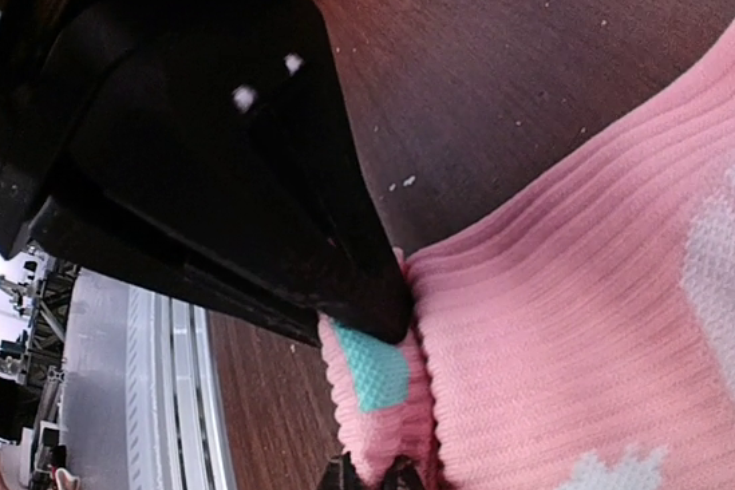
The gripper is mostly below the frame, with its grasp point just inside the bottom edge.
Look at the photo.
(1) What's the horizontal offset of the pink sock at (596, 340) from the tool tip in this view?
Solution: Right 0.041 metres.
